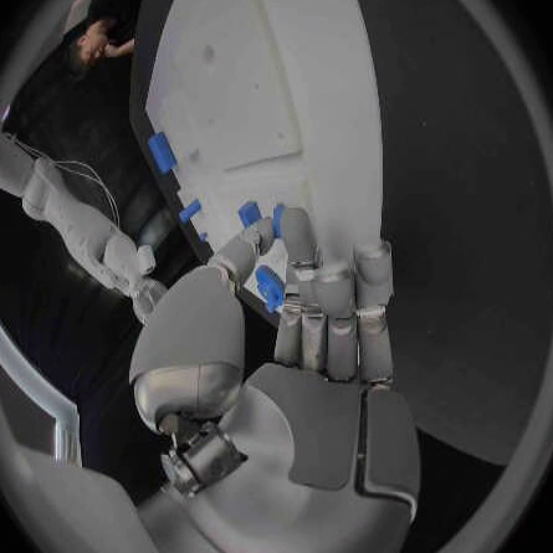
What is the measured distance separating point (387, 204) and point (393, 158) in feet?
0.083

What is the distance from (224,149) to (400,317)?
0.715ft

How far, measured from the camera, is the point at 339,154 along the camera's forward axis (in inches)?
3.70

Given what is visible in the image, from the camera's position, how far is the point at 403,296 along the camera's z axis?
0.403 feet

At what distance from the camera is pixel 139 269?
1.072ft

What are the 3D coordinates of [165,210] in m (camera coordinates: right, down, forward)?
(-0.817, -0.385, 1.055)

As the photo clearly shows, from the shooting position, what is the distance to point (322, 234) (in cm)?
14.3

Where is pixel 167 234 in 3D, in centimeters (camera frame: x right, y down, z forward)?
(-87.5, -26.6, 117.2)

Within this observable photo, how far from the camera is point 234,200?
194 mm

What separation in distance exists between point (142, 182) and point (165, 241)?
45.8 cm

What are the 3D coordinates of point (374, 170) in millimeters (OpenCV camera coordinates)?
(60, -51, 86)

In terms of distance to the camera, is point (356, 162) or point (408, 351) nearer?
point (356, 162)

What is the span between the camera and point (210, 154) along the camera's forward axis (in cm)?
17.6

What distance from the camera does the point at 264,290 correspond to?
0.257 m

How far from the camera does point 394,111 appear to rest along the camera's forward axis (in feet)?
0.194

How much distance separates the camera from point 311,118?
0.294 feet

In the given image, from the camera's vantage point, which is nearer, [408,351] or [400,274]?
[400,274]

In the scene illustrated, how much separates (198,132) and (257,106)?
111mm

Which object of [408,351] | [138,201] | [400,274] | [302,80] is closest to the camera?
[302,80]

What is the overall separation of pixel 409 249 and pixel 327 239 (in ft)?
0.223

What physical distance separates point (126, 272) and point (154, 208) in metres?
0.940

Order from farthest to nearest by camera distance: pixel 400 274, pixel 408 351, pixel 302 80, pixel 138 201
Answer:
pixel 138 201, pixel 408 351, pixel 400 274, pixel 302 80

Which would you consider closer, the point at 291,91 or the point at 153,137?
the point at 291,91
